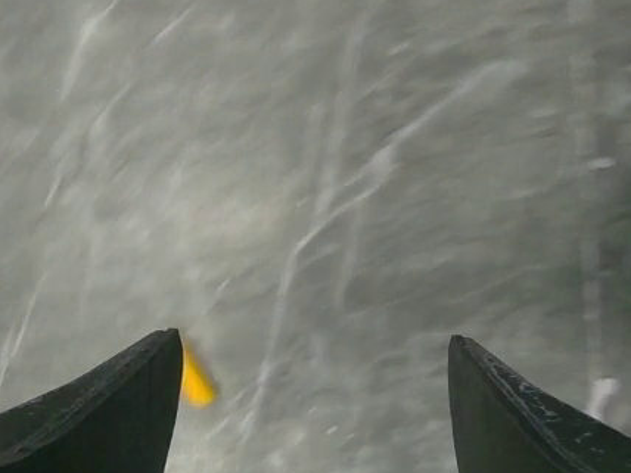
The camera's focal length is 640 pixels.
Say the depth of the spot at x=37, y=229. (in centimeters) 34.2 centimeters
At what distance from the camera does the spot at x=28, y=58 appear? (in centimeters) 34.2 centimeters
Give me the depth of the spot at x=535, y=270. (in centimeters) 34.6 centimeters
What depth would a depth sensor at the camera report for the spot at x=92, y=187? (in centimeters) 34.3 centimeters
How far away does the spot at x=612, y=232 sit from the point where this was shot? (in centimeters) 34.7 centimeters
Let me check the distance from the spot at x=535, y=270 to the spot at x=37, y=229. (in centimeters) 26.9 centimeters
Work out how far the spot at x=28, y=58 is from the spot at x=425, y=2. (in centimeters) 21.1 centimeters
